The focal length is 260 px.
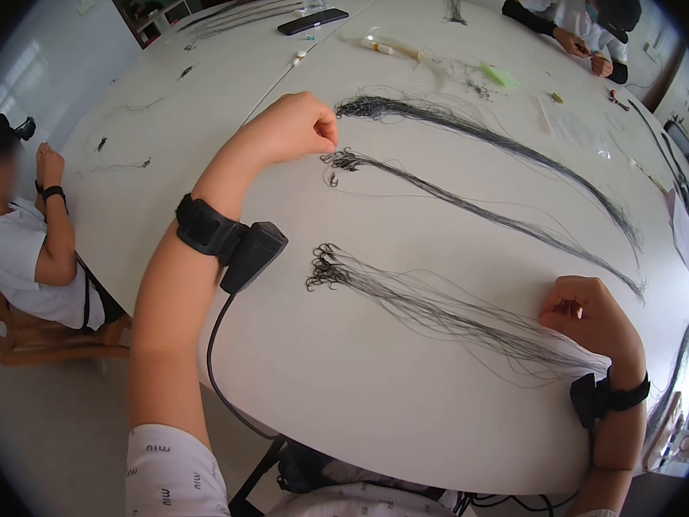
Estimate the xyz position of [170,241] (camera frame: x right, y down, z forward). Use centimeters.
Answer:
(-14.6, -1.4, 18.6)

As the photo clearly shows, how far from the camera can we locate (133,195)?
323 mm

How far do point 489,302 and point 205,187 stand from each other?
0.28 m

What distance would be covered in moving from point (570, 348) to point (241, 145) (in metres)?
0.39

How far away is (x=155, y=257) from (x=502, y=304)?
333 mm

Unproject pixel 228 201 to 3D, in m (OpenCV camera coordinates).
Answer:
(-0.092, -0.045, 0.192)

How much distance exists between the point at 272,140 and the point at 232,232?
85 millimetres

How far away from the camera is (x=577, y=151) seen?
265 millimetres

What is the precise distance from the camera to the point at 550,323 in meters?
0.20

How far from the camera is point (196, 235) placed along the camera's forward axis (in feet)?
0.59

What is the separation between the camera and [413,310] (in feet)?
0.79

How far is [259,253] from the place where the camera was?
209 millimetres

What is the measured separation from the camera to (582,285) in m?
0.17

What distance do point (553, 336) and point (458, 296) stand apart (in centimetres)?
13.1

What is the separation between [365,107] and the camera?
31.5 centimetres

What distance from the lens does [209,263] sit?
0.21 metres

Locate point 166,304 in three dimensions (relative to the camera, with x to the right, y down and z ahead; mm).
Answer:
(-154, 40, 187)

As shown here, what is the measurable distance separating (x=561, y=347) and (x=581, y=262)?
112 mm
